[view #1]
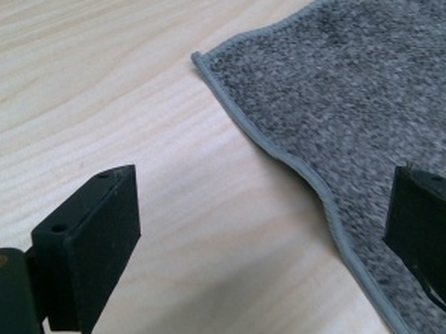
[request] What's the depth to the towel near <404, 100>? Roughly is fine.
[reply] Approximately 7 inches.
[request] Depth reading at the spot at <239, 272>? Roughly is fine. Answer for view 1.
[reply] The depth is 6 inches.
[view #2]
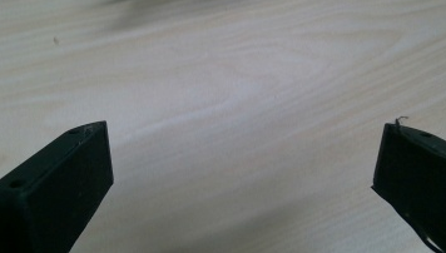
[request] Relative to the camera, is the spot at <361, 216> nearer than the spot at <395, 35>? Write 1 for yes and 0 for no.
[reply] 1
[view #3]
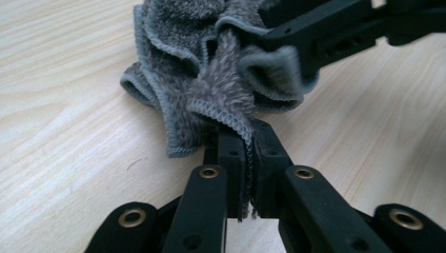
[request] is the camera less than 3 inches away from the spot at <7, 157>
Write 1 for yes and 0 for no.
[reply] 0
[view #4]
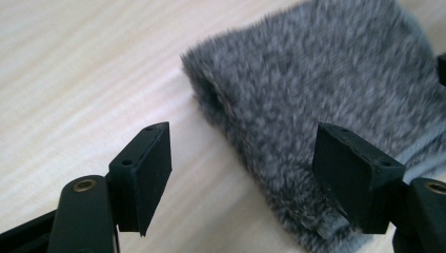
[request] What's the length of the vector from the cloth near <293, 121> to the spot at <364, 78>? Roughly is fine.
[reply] Around 2 inches, point to point.
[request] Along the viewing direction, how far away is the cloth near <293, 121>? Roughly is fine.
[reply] I'd estimate 5 inches.
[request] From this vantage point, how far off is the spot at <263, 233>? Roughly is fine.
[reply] Maybe 5 inches.
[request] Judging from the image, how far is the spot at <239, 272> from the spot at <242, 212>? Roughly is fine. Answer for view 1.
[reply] Roughly 1 inch.
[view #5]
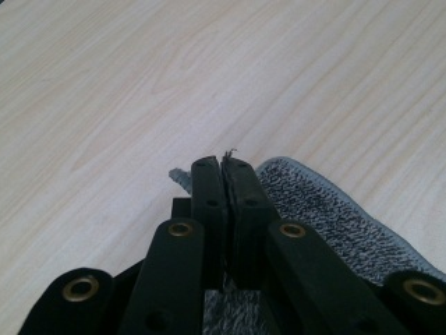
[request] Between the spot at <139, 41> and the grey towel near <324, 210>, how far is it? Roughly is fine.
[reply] Best guess: 7 inches.
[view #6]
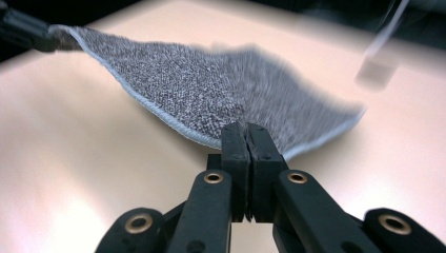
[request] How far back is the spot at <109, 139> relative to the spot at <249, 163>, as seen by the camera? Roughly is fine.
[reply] The spot at <109, 139> is farther by 9 inches.
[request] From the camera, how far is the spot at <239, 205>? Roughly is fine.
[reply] The spot at <239, 205> sits about 3 inches away.
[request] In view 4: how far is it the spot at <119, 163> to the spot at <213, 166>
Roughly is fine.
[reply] My estimate is 3 inches.
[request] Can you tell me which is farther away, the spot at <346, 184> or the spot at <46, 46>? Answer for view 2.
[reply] Probably the spot at <46, 46>.
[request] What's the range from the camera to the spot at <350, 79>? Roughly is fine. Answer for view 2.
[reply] 6 inches from the camera.
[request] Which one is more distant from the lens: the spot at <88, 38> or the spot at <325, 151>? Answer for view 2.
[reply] I think the spot at <88, 38>.
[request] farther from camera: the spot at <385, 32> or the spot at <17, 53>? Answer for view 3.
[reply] The farther one is the spot at <17, 53>.
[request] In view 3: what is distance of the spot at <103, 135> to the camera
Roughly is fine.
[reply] The camera is 5 inches from the spot at <103, 135>.
